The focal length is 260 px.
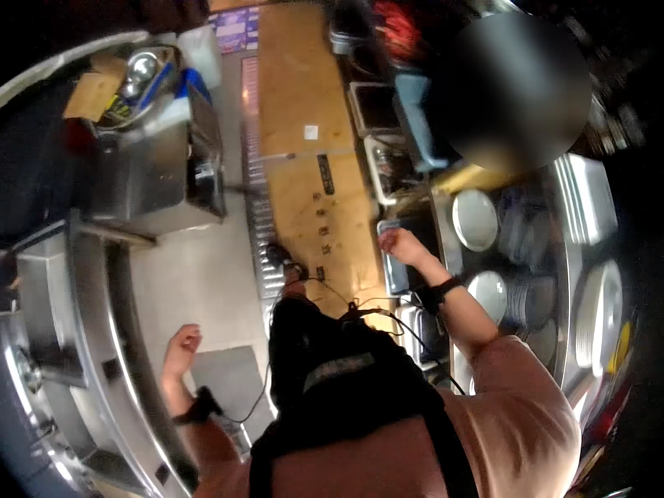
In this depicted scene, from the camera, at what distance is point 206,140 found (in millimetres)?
1227

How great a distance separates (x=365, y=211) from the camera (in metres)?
1.455

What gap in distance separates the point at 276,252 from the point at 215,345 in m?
0.641

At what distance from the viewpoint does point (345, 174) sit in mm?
1472

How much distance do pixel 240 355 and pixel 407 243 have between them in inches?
47.91

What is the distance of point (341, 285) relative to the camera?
1357 millimetres

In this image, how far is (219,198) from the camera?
1266 mm

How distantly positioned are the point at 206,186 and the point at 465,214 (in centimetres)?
124.7

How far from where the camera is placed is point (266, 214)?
141.7cm

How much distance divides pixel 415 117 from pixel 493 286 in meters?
0.633

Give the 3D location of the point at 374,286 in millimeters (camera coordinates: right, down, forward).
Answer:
(226, 200, 1350)

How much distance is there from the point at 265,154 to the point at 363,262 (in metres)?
0.881

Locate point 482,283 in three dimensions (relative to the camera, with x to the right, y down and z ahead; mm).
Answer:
(496, 115, 733)

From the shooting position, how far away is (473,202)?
0.858 meters

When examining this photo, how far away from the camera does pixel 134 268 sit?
1.159 metres

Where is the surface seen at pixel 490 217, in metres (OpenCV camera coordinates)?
(0.613, -0.123, 0.849)

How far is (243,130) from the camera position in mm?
1608
